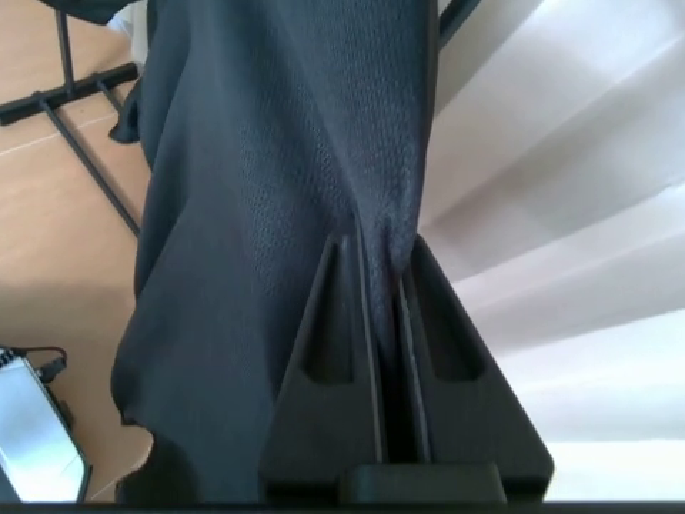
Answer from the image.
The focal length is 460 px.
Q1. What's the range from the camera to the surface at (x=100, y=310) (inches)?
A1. It's about 42.8 in away.

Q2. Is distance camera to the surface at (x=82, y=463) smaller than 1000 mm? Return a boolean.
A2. true

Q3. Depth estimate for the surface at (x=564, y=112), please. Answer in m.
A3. Depth: 0.579 m.

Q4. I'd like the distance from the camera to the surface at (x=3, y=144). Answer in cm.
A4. 111.0 cm.

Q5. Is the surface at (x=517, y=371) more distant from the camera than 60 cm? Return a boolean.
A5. true

